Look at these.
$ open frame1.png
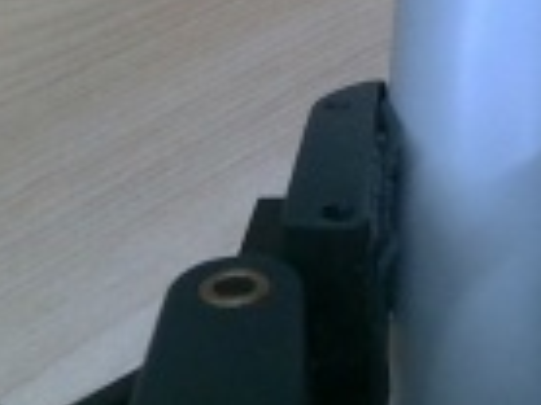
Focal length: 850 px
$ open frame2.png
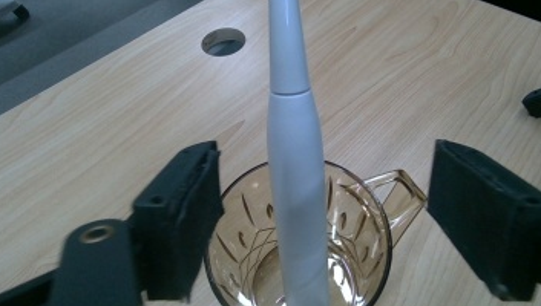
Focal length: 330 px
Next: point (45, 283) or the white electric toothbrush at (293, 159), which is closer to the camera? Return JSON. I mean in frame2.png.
{"result": "point (45, 283)"}
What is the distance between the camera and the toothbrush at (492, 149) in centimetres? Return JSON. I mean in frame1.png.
{"result_cm": 8.7}
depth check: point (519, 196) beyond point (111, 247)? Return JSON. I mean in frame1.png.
{"result": false}
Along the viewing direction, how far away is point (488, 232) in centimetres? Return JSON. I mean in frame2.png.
{"result_cm": 7.2}
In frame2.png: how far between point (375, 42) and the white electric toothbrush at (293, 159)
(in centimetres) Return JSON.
{"result_cm": 27.0}
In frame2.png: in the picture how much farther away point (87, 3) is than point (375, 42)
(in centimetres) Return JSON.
{"result_cm": 115.2}
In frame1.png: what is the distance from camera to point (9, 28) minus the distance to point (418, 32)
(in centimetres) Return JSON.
{"result_cm": 15.7}
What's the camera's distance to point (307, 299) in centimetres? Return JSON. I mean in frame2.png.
{"result_cm": 16.4}
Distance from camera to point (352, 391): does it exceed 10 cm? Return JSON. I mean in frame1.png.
{"result": false}
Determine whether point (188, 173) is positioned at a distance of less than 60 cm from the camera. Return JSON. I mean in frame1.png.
{"result": true}
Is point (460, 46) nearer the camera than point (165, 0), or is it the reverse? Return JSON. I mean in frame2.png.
{"result": "point (460, 46)"}
